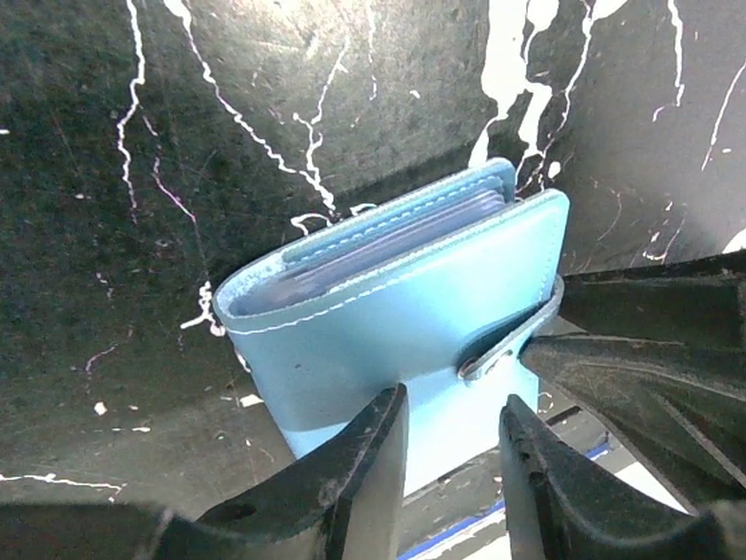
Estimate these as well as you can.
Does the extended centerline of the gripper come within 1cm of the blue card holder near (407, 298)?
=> no
